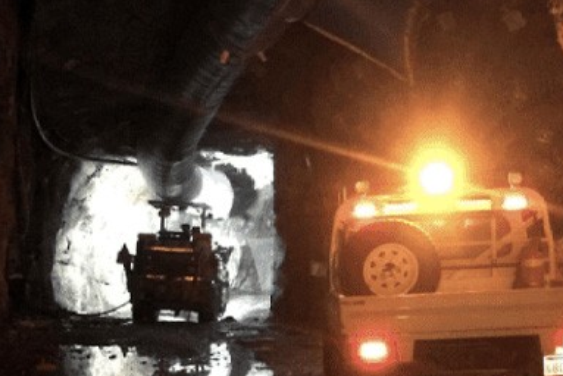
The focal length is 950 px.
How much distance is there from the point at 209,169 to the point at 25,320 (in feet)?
37.1

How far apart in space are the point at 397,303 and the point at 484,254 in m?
1.89

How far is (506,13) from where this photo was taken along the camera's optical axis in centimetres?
1351

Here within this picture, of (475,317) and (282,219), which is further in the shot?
(282,219)

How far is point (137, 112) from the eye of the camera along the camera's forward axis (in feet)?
66.0

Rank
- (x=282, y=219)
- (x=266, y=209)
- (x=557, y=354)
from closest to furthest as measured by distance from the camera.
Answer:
(x=557, y=354) → (x=282, y=219) → (x=266, y=209)

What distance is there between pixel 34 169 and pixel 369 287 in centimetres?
1356

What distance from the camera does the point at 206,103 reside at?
52.0 feet

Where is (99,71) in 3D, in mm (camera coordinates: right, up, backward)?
(-3519, 2256, -18283)

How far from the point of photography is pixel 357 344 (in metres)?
7.83

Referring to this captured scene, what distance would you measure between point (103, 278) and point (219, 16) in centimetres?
1514

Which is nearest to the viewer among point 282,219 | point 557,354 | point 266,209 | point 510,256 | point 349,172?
point 557,354

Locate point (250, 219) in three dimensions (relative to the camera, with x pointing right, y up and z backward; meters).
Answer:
(-1.08, -1.11, -33.08)

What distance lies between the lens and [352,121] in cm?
1655

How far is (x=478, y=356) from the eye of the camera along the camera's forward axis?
8.06m

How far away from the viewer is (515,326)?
7.87 meters

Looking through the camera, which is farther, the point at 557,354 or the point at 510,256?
the point at 510,256

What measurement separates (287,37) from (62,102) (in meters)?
4.98

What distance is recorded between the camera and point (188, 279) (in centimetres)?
1989

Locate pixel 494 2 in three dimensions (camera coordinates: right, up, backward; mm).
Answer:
(3027, 2641, -13504)

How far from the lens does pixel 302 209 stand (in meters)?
19.0

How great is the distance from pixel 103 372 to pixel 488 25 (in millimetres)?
7253

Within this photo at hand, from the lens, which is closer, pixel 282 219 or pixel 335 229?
pixel 335 229
